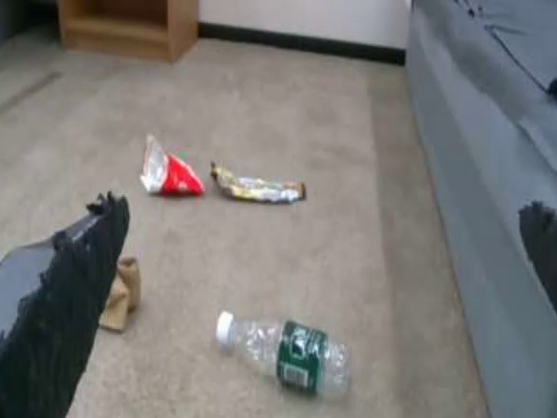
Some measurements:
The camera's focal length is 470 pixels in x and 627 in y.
Operator: please estimate depth for point x=160, y=161
Tell me briefly.
Robot: Looks like 37.1 inches.
Operator: Distance of point x=114, y=40 from the lens? Answer in a sentence.
Robot: It's about 62.4 inches away.
Operator: What's the camera depth reading for point x=243, y=62? Answer in a sentence.
Robot: Its depth is about 65.1 inches.
Operator: What's the distance from my viewpoint to point x=529, y=60? Answer in a sentence.
Robot: It's about 23.9 inches away.
Operator: How much distance separates the camera from point x=285, y=308? Answer in a sentence.
Robot: I'd estimate 28.3 inches.
Operator: Does point x=482, y=95 sit beyond the 20 inches mark from the camera? (Y/N)
Robot: Y
Operator: Compute the depth of point x=259, y=361 in camera coordinates. Answer in a sentence.
Robot: It's about 23.9 inches away.
